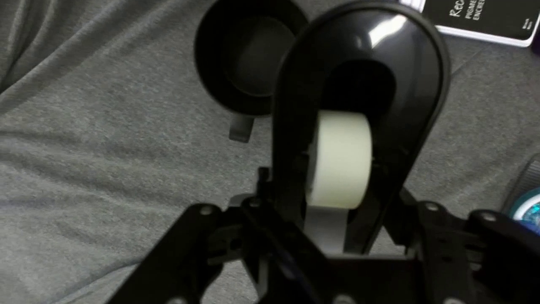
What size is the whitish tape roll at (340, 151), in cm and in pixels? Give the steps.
True span ~ 4.5 cm
Edges: (335, 207), (345, 112)
Apparent span = sqrt((345 - 335)**2 + (207 - 112)**2) = 96 px
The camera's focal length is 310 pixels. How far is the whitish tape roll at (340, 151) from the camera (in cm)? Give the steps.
Distance from the camera = focal length * true span / apparent span = 310 * 4.5 / 96 = 14.5 cm
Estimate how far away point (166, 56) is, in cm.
30.5
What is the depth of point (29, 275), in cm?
38.2
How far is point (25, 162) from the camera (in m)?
0.34
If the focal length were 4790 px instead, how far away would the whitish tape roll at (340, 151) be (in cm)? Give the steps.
Distance from the camera = focal length * true span / apparent span = 4790 * 4.5 / 96 = 224.5 cm
